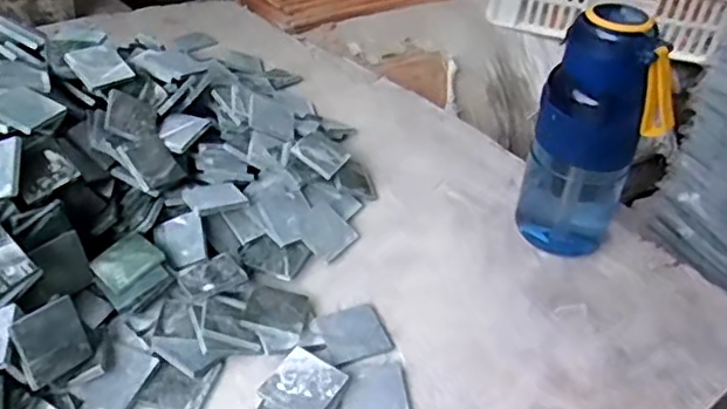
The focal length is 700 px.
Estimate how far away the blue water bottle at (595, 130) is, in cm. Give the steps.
Endpoints: (648, 15), (545, 251)
Actual size ≈ 22.1 cm
Size in the image = √((648 - 545)² + (251 - 15)²) = 257 px
Depth = focal length · actual size / size in the image = 700 · 22.1 / 257 = 60.2 cm
